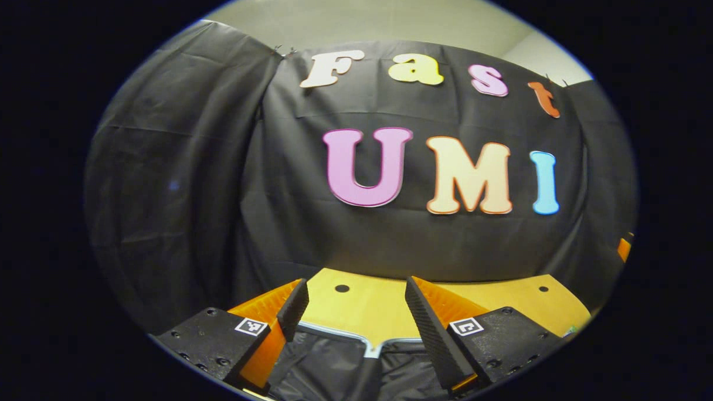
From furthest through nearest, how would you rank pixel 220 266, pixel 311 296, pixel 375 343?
1. pixel 220 266
2. pixel 311 296
3. pixel 375 343

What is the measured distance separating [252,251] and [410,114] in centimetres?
92.2

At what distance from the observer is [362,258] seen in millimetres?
676

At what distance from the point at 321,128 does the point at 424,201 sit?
490 millimetres

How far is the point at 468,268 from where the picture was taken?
0.567m

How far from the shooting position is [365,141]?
629 millimetres

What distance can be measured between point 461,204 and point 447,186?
85 mm

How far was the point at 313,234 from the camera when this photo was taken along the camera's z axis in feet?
2.377

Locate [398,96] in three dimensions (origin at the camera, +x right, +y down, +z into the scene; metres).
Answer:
(0.158, -0.451, 0.602)

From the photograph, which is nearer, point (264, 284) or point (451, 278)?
point (451, 278)

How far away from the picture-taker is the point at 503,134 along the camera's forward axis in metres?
0.516

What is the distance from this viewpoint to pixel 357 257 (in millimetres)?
679

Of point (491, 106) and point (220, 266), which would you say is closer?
point (491, 106)

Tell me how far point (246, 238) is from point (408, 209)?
2.318 feet

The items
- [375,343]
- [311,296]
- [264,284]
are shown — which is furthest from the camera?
[264,284]

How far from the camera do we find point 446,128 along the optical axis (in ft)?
1.868

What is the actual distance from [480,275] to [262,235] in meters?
0.921

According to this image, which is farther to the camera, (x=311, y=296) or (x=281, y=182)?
(x=281, y=182)

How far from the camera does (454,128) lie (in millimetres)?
563

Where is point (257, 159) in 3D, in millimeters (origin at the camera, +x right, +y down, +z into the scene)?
(-445, -213, 745)

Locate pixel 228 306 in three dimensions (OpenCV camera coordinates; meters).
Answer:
(-0.618, 0.574, 0.599)

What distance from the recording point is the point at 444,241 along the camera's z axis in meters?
0.585

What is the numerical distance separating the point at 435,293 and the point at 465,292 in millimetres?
588
